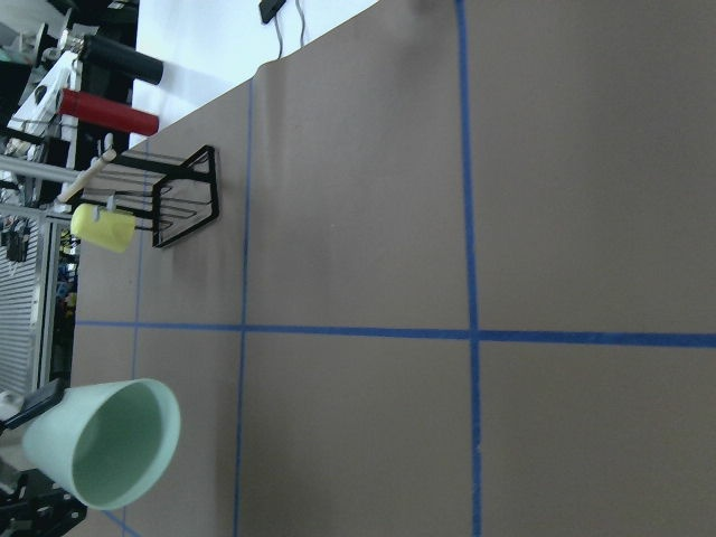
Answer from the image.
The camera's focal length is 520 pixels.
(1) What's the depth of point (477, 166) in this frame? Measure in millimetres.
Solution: Close to 502 millimetres.
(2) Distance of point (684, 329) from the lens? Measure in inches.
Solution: 14 inches or so.
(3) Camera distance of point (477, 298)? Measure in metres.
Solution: About 0.49 metres from the camera.
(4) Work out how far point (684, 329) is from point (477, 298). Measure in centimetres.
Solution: roughly 17 centimetres
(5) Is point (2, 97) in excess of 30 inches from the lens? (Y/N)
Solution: Y
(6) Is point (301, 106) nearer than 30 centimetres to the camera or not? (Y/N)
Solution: N
